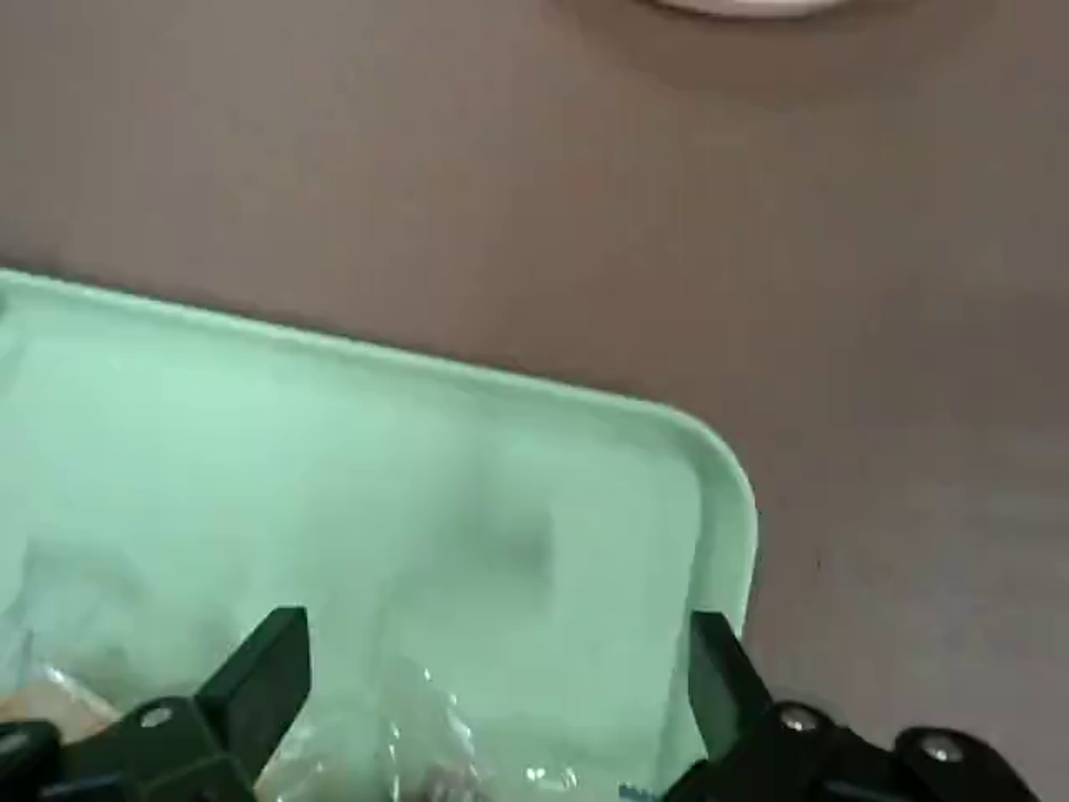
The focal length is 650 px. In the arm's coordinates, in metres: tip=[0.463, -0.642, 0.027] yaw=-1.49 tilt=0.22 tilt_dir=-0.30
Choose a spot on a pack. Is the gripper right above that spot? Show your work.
Pack: at (440, 772)
Where the gripper would land: (501, 598)
Error right in the picture: about -0.017 m
Error up in the picture: about -0.047 m
Picture right, in the arm's axes = (cos(yaw), sin(yaw)) = (cos(-1.49), sin(-1.49)) = (0.081, -0.997)
Picture up, in the arm's axes = (-sin(yaw), cos(yaw)) = (0.997, 0.081)
Move = error right * picture right + error up * picture up = -0.017 * (0.081, -0.997) + (-0.047) * (0.997, 0.081) = (-0.048, 0.013) m
Target = tip + move = (0.463, -0.642) + (-0.048, 0.013) = (0.415, -0.629) m
Distance to move = sqrt((-0.048)^2 + 0.013^2) = 0.050 m
Lined up (within 0.02 m)? 0.050 >= 0.02, so no
